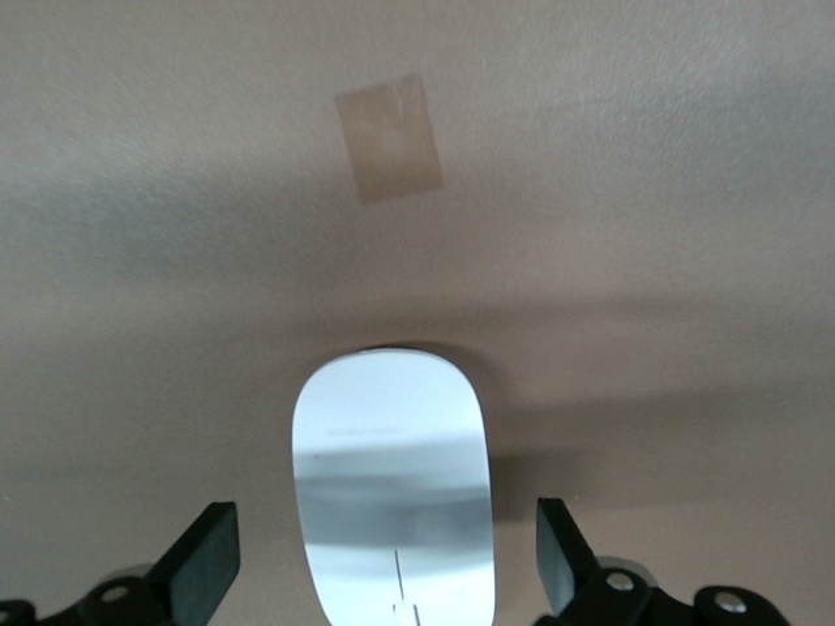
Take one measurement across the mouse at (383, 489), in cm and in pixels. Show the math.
Physical size ≈ 6.3 cm
Edge pixels: (296, 495), (490, 483)
Apparent size = √((490 − 296)² + (495 − 483)²) = 194 px
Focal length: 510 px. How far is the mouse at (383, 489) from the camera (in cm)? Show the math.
Depth = focal length × physical size ÷ apparent size = 510 × 6.3 ÷ 194 = 16.6 cm
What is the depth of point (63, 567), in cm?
19.5
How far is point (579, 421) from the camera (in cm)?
16.2
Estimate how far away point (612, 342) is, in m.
0.152
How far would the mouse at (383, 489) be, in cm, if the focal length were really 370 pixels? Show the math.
Depth = focal length × physical size ÷ apparent size = 370 × 6.3 ÷ 194 = 12.0 cm
